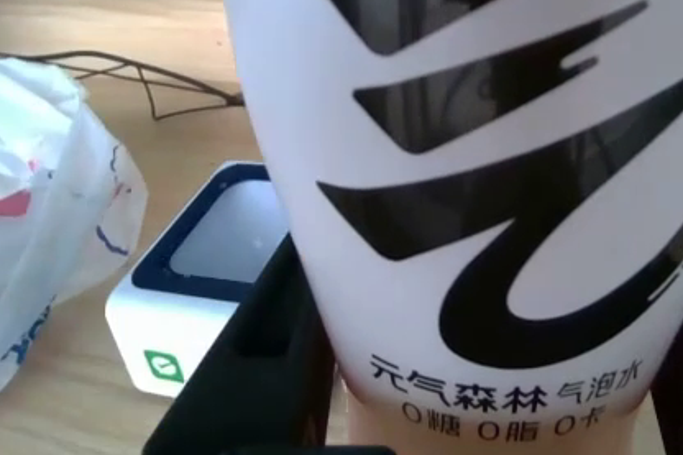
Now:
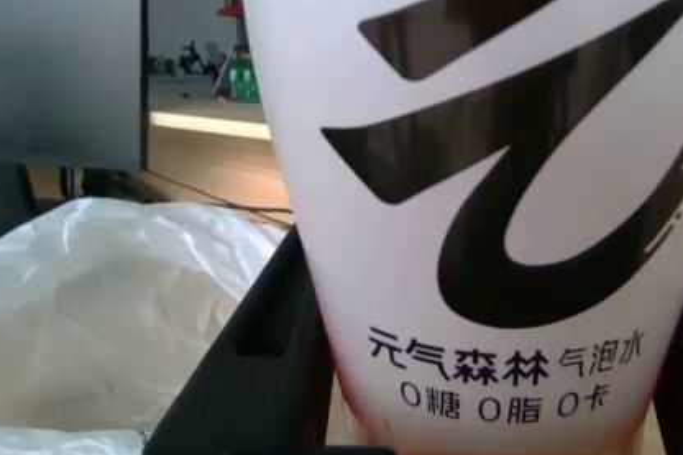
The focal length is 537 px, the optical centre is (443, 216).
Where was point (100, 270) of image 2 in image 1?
out of view
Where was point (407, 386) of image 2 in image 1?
moved
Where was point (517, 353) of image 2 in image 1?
moved
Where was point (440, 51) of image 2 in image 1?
moved
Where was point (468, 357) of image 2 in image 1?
moved
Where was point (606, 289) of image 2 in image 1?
on the gripper
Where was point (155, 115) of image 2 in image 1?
out of view
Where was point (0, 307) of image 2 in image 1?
out of view
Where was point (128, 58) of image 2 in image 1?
out of view
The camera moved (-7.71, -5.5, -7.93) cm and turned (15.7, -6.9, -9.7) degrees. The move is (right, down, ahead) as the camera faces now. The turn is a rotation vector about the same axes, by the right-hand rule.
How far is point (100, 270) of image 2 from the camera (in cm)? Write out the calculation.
In image 1: out of view, so can't triangulate
Depth ~ 43.5 cm
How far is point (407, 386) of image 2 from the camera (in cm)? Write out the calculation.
In image 1: it moved, so can't triangulate
Depth ~ 7.7 cm
